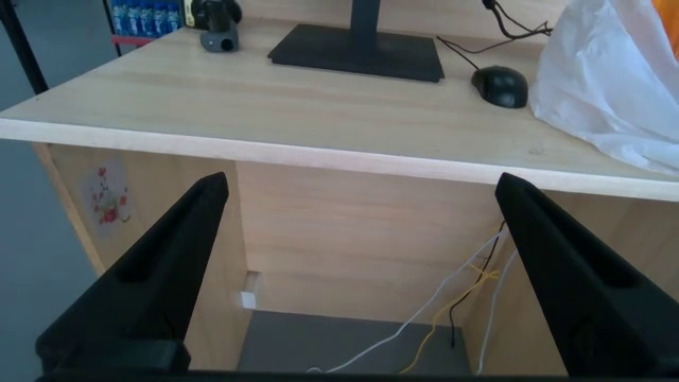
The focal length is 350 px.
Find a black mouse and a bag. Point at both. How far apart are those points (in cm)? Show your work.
Black mouse: pixel (501, 84), depth ~ 38.3 cm
Bag: pixel (605, 89), depth ~ 30.7 cm
Gap in the image plane ~ 6.5 cm
Depth gap = 38.3 - 30.7 = 7.6 cm
Total distance = sqrt(gap in the image plane**2 + depth gap**2) = sqrt(6.5**2 + 7.6**2) = 10.0 cm
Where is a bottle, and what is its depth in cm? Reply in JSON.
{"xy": [159, 20], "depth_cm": 122.1}
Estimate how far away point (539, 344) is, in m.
0.75
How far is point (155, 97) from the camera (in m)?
0.34
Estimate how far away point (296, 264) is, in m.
1.01
